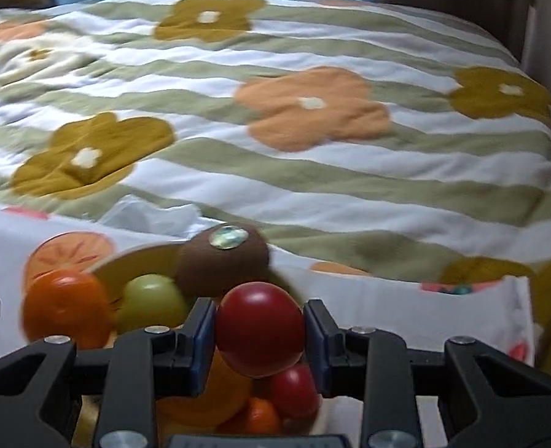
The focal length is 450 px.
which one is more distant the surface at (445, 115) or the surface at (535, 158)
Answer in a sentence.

Between the surface at (445, 115) and the surface at (535, 158), the more distant from the lens is the surface at (445, 115).

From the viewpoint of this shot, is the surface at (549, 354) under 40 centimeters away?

nope

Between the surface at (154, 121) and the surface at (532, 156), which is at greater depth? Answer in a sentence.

When the surface at (154, 121) and the surface at (532, 156) are compared by camera distance, the farther is the surface at (154, 121).

